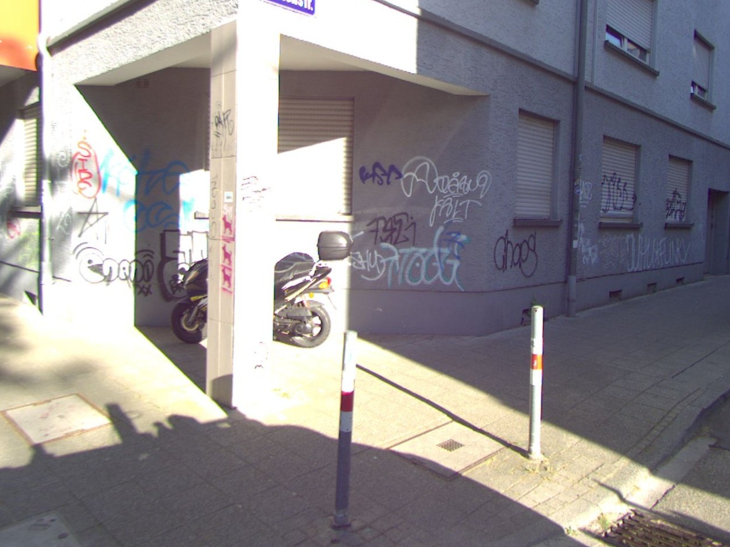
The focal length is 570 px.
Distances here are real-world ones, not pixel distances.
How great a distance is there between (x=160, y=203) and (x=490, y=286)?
4.05m

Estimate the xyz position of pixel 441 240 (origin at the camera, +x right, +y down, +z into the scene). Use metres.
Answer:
(0.92, -0.38, 6.84)

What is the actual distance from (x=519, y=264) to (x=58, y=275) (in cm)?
587

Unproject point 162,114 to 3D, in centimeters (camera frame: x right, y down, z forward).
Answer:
(-238, -180, 662)

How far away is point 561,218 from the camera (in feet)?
26.3

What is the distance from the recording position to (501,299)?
7174mm

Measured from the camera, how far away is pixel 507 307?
730cm

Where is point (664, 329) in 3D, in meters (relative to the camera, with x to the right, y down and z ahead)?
(3.91, 0.70, 7.60)

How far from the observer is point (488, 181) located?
678 centimetres

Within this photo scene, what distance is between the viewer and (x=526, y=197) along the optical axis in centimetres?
759

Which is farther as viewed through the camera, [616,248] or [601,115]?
[616,248]

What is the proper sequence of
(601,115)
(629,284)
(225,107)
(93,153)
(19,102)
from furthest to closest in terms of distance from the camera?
(629,284), (601,115), (19,102), (93,153), (225,107)

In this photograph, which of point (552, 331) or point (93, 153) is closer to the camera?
point (93, 153)

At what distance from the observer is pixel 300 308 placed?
19.4 feet

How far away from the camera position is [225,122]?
4.30 meters

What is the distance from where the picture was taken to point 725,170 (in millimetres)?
14472

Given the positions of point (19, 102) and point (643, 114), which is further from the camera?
point (643, 114)

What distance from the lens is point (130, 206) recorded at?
672 centimetres

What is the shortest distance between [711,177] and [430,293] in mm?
10326

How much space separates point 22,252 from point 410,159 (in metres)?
5.75

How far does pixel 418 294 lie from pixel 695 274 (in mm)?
9358

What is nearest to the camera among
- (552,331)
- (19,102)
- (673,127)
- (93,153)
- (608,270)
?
(93,153)

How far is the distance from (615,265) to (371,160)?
5.28m
